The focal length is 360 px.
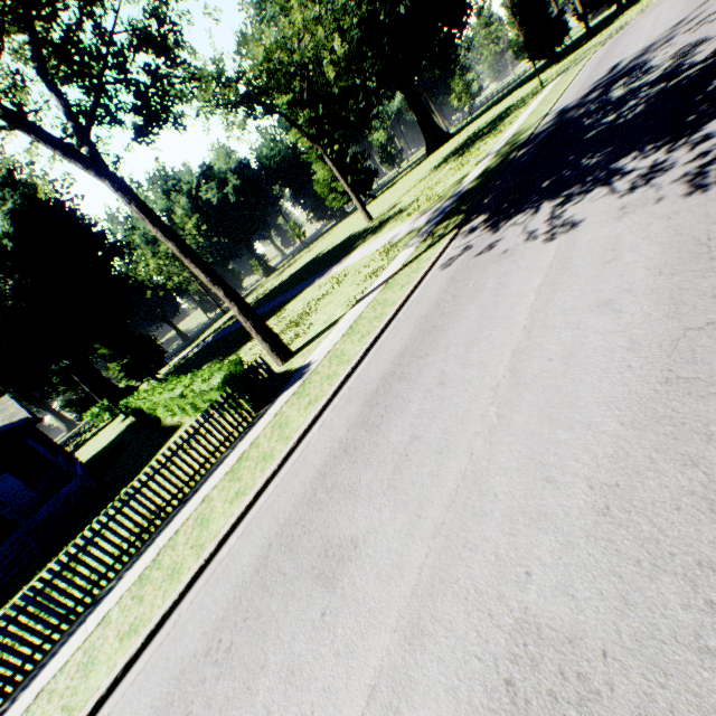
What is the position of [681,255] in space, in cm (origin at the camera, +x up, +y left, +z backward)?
(147, -464, -512)

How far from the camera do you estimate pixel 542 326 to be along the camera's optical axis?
586cm

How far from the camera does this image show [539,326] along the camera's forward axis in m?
5.90

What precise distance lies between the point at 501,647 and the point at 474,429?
8.31ft

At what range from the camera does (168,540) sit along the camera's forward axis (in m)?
8.02

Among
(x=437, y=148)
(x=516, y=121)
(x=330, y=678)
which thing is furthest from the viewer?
(x=437, y=148)

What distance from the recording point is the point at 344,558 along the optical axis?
466 cm

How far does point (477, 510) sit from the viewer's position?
4.01 m

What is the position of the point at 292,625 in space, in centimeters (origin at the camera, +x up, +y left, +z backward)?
(-325, 79, -434)

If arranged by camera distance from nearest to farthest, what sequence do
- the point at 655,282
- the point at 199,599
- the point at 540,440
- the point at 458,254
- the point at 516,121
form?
1. the point at 540,440
2. the point at 655,282
3. the point at 199,599
4. the point at 458,254
5. the point at 516,121

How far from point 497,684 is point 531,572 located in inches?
34.9

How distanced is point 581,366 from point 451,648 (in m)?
3.57

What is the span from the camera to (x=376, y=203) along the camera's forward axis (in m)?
53.4

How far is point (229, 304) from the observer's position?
13.2m

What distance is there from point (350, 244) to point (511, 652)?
31687 mm

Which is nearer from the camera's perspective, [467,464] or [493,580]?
[493,580]

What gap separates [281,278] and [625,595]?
55175 mm

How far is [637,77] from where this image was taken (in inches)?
585

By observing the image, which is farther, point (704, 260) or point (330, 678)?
point (704, 260)

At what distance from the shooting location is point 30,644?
293 inches

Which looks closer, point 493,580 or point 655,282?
point 493,580

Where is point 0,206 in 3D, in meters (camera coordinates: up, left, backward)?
(9.84, 23.20, -23.23)

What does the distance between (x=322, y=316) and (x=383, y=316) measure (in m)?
6.15
